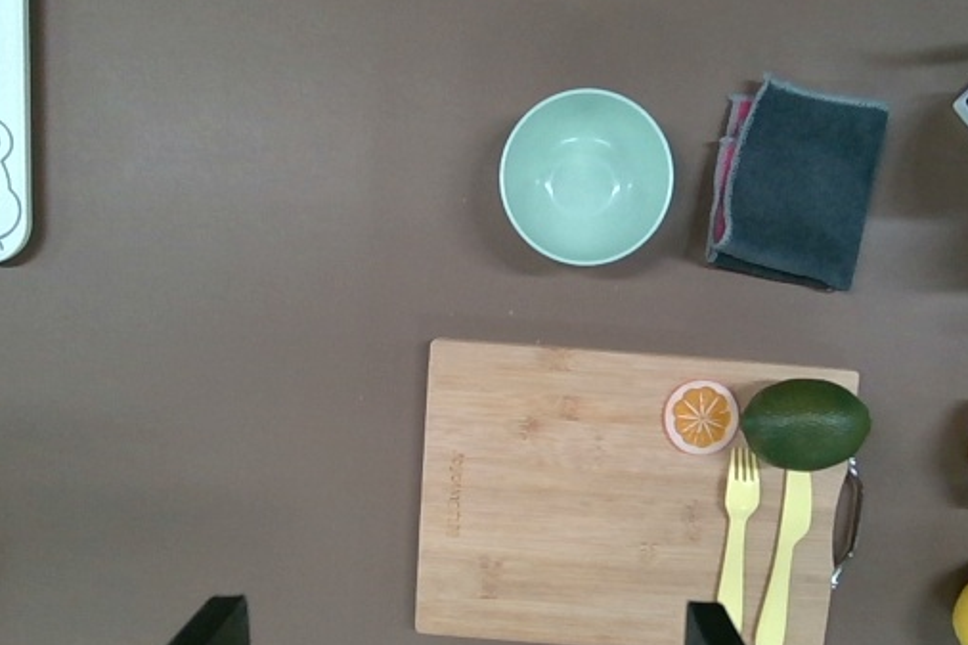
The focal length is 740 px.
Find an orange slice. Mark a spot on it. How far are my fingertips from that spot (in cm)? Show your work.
Where the fingertips would meet: pixel (474, 619), depth ≈ 16.4 cm
Orange slice: pixel (699, 412), depth ≈ 56.7 cm
Ahead = object depth - fingertip depth = 56.7 - 16.4 = 40.3 cm
Right of the fingertips ≈ 14.6 cm
Down from the fingertips ≈ -1.2 cm
Straight-line distance = √(ahead² + right² + down²) = √(40.3² + 14.6² + (-1.2)²) = 42.9 cm
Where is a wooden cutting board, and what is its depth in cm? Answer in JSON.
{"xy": [571, 529], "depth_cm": 58.5}
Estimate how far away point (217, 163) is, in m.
0.570
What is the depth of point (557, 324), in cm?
58.0
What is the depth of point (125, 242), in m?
0.578
